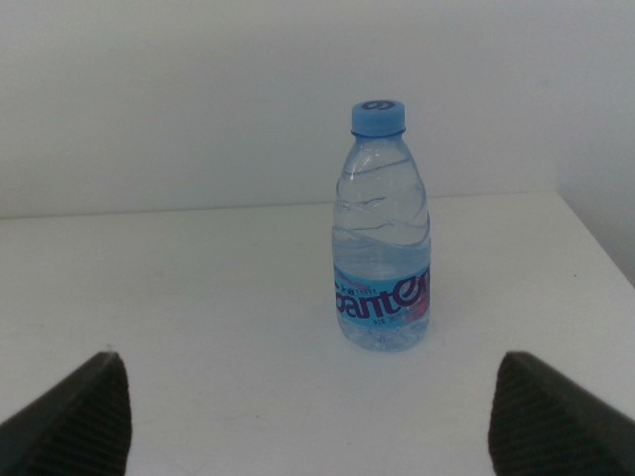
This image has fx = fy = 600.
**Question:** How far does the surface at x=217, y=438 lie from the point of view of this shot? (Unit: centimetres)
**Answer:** Around 33.9 centimetres

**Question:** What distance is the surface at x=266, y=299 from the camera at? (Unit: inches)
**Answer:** Around 18.6 inches

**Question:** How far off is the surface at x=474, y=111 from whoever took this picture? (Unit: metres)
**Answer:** Around 0.594 metres

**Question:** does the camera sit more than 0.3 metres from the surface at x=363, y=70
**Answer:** Yes

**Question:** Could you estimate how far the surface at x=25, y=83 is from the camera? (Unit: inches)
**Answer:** Around 22.8 inches

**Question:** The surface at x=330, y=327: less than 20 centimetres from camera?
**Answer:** No

